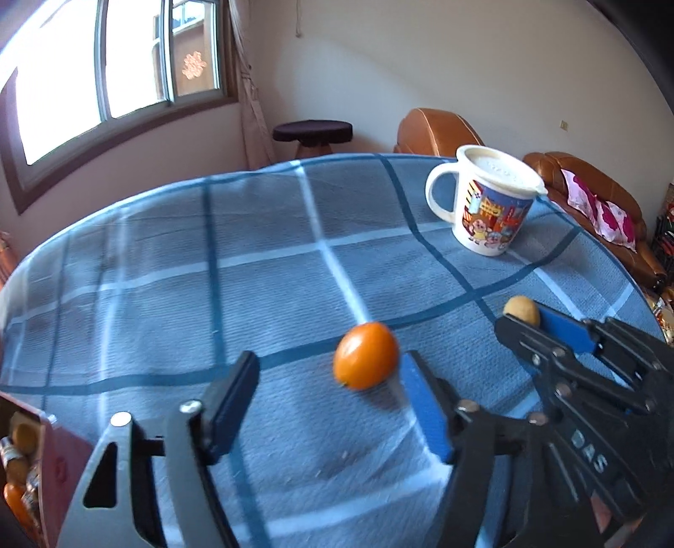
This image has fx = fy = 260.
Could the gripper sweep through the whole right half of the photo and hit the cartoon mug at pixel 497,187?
Yes
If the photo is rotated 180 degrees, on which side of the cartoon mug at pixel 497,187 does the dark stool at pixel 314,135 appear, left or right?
Right
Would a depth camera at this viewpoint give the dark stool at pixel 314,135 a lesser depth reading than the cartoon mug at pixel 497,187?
No
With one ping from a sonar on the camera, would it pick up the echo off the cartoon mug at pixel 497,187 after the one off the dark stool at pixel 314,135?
No
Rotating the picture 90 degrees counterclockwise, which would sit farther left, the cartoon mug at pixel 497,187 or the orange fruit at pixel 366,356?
The cartoon mug
